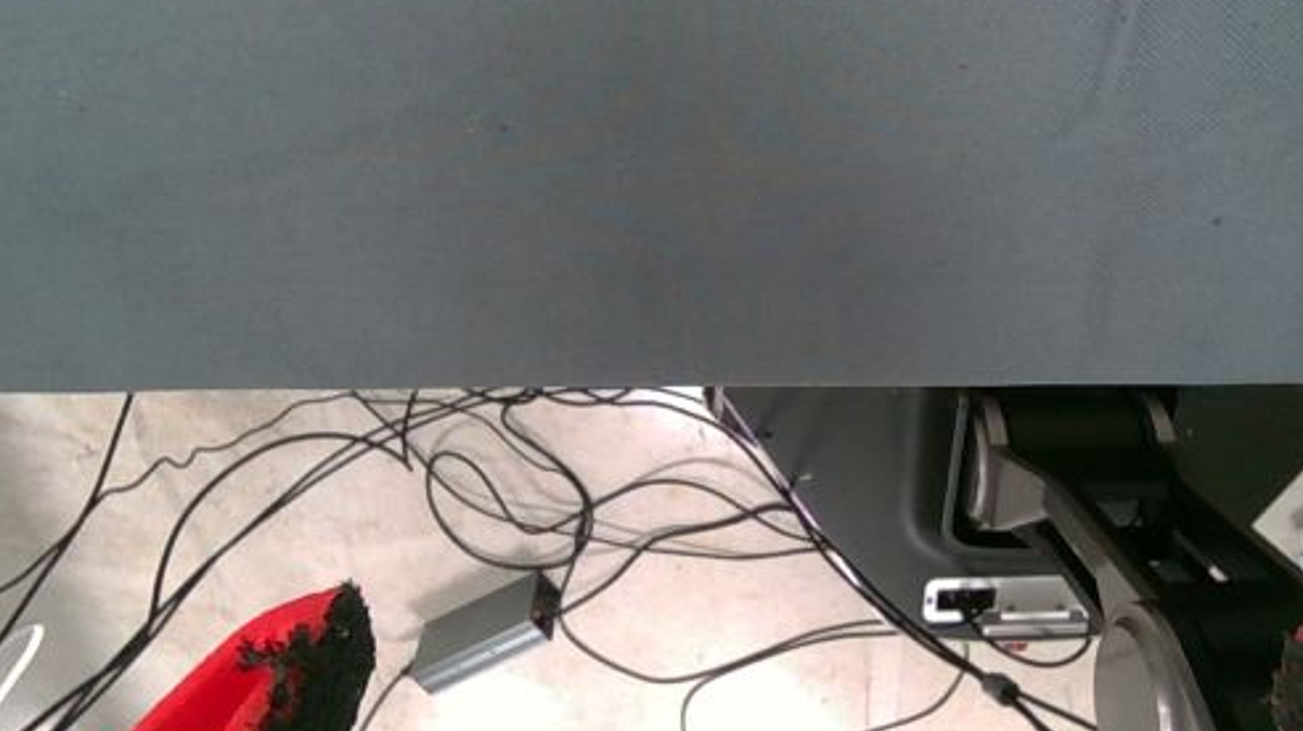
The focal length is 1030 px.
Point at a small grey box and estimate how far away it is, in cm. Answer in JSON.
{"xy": [512, 618], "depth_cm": 144.8}
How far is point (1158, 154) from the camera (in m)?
0.225
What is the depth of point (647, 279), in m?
0.238
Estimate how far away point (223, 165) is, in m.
0.221
